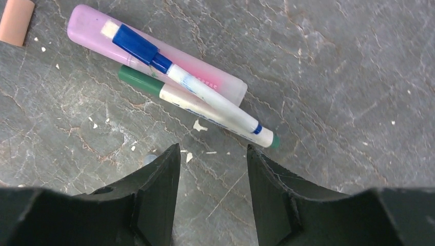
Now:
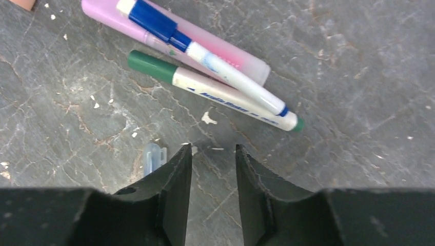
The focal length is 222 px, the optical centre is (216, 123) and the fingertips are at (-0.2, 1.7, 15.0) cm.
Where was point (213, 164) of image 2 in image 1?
[209, 167]
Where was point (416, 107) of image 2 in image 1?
[397, 93]
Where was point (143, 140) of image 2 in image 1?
[142, 152]
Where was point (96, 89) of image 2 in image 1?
[92, 111]
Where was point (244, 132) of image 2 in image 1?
[234, 135]
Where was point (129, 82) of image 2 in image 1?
[122, 101]
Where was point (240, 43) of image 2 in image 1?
[220, 52]
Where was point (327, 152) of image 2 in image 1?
[314, 145]
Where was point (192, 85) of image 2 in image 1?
[176, 102]
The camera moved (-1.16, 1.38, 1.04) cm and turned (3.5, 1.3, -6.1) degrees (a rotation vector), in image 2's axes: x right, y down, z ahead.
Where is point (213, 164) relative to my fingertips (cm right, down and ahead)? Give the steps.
Match in image 1: (209, 167)
Lens distortion: small
Corrected for the turn = (209, 167) rotated by (-3.5, -1.3, 6.1) degrees = (198, 180)
Disparity in y = 180 - 164 = 16 px
Pixels from centre = 180 - 123 = 57 px
Depth = (focal length * move down - pixels from centre * move ahead) / disparity = (222 * 1.38 - 57 * 1.04) / 16 = (306.36 - 59.28) / 16 = 247.08 / 16 = 15.4 cm
Right of the camera = (x - centre x) * depth / focal length = (213 - 216) * 15.4 / 222 = -0.2 cm
Down from the camera = (y - centre y) * depth / focal length = (164 - 123) * 15.4 / 222 = 2.8 cm
From the fingertips = (right, down, depth) - fingertips = (-0.2, 2.8, 15.4) - (-0.2, 1.7, 15.0) = (0.0, 1.1, 0.4) cm
Would the fingertips close on that exact spot? maybe
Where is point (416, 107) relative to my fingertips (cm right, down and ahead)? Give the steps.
Match in image 1: (397, 93)
Lens distortion: small
Corrected for the turn = (397, 93) rotated by (-3.5, -1.3, 6.1) degrees = (390, 126)
Disparity in x = 390 - 416 = -26 px
Pixels from centre = 390 - 216 = 174 px
Depth = (focal length * move right - pixels from centre * move ahead) / disparity = (222 * (-1.16) - 174 * 1.04) / (-26) = (-257.52 - 180.96) / (-26) = -438.48 / (-26) = 16.9 cm
Right of the camera ~ 15.4 cm
Down from the camera ~ -1.3 cm
From the fingertips = (right, down, depth) - fingertips = (15.4, -1.3, 16.9) - (-0.2, 1.7, 15.0) = (15.6, -3.0, 1.9) cm
Would the fingertips close on that exact spot? no
